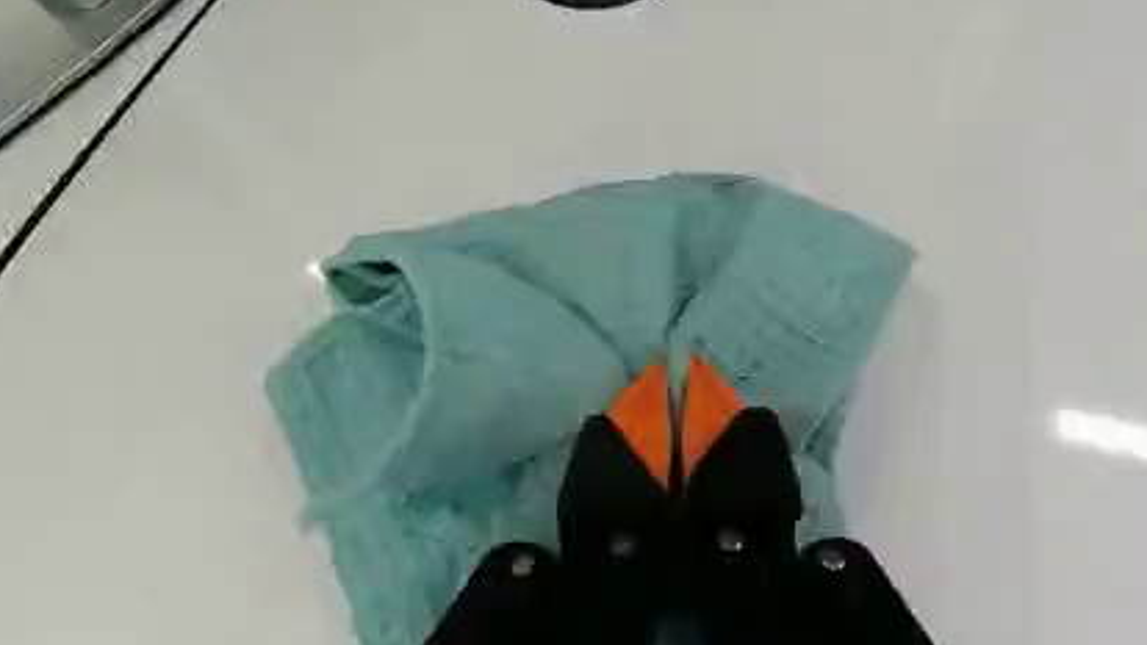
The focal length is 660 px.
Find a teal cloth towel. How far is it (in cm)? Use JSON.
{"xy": [483, 330], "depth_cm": 17.3}
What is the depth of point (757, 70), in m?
0.288
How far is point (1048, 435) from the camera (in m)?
0.204
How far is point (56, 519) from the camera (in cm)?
19.7
